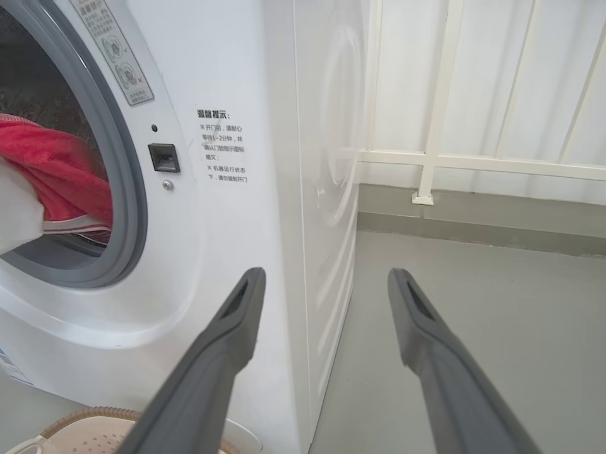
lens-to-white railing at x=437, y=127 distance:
101 cm
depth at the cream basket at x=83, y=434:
40 cm
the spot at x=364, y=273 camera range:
89 cm
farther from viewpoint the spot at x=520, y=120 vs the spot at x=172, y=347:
the spot at x=520, y=120
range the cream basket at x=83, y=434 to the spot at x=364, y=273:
70 cm
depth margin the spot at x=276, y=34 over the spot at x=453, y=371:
12 cm
